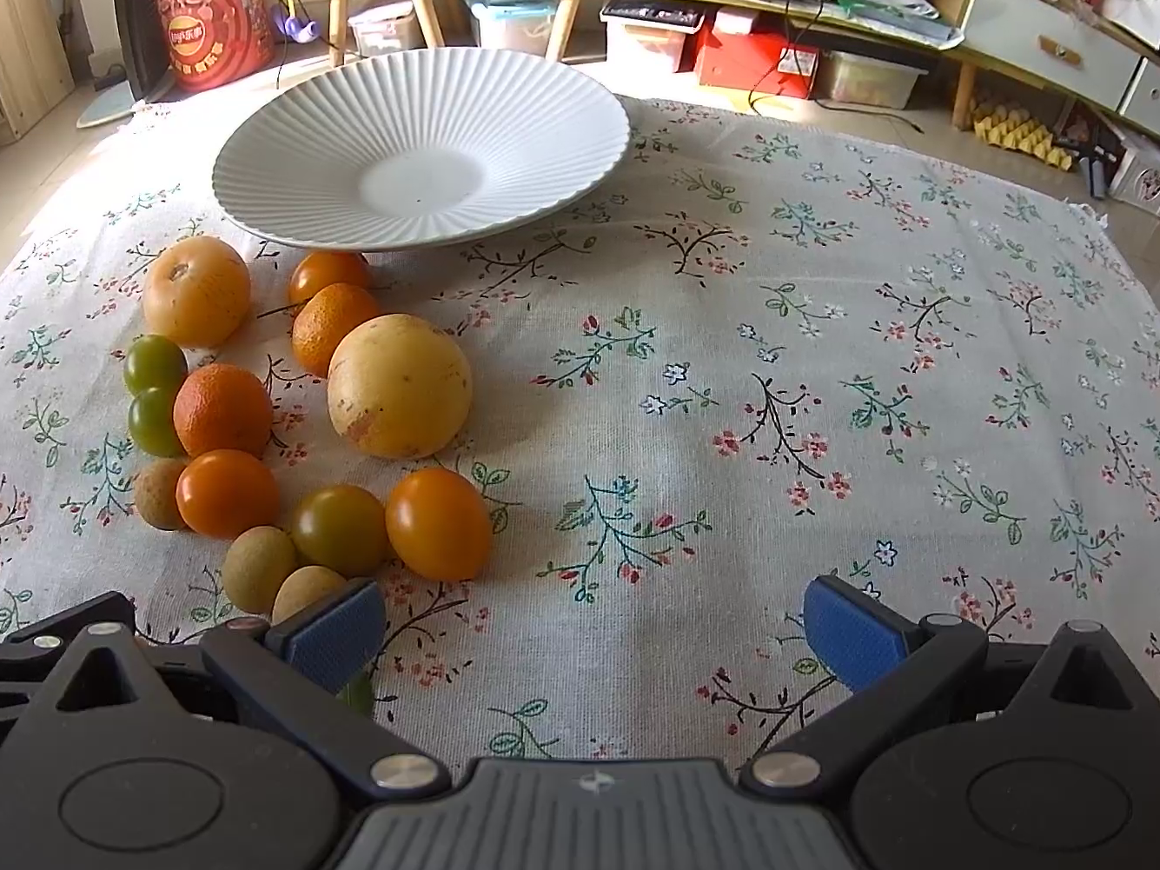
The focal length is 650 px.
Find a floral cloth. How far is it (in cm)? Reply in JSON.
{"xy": [861, 381], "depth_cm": 25.2}
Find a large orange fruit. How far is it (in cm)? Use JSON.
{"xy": [196, 292], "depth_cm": 22.0}
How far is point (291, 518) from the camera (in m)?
0.201
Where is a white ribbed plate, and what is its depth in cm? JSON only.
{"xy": [513, 95], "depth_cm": 33.2}
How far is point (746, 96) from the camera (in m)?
1.077
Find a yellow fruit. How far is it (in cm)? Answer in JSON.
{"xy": [398, 388], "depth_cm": 19.7}
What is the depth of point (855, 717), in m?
0.063
